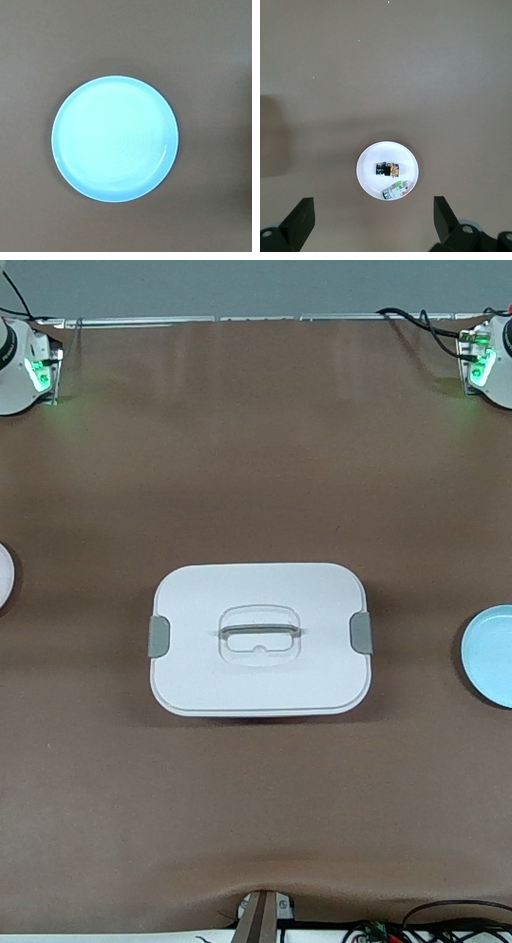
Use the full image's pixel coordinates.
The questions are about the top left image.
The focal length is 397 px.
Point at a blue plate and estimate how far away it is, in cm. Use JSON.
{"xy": [114, 139], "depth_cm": 59.2}
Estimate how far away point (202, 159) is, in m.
0.603
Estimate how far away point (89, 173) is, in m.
0.601
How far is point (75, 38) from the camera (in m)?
0.576
